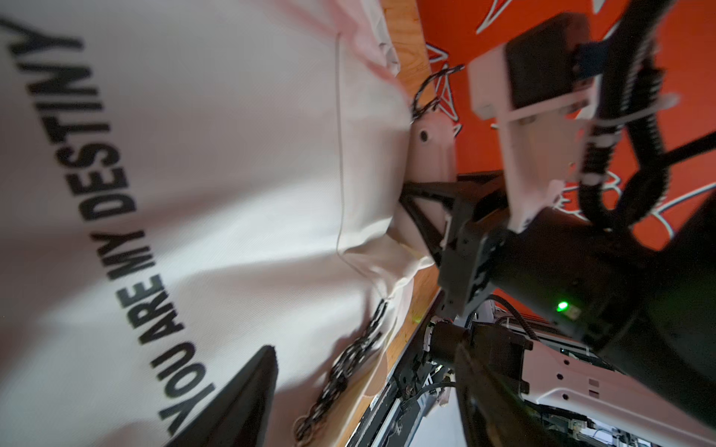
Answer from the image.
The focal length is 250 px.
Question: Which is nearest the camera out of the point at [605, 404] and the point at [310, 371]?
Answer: the point at [310, 371]

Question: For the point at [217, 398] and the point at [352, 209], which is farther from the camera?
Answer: the point at [352, 209]

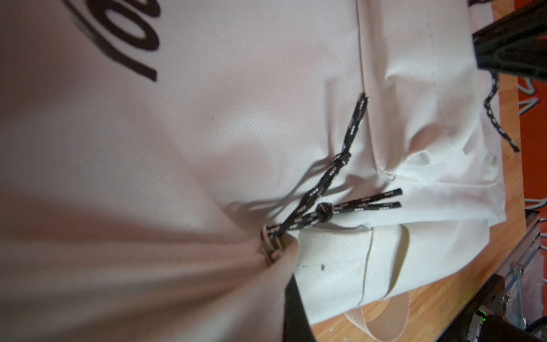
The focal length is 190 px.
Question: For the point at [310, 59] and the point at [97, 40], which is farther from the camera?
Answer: the point at [310, 59]

